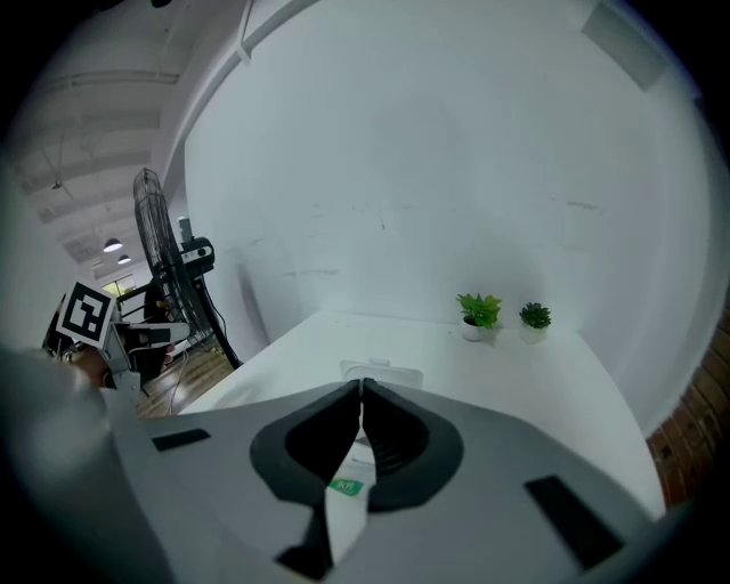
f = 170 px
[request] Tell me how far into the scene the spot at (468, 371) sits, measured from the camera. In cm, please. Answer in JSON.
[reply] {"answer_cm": 26.8}
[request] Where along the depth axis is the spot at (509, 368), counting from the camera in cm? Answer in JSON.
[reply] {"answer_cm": 24.2}
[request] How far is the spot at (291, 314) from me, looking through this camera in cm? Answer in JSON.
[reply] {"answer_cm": 67.3}
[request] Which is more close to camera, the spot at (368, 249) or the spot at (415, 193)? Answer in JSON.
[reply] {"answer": "spot at (415, 193)"}
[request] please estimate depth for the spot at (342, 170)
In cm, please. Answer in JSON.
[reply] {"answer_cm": 38.4}
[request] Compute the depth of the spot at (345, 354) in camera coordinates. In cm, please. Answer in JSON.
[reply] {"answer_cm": 36.6}
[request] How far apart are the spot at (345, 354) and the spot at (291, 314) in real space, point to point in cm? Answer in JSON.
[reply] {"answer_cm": 40.3}
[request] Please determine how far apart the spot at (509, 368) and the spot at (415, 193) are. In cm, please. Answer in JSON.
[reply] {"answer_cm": 39.9}
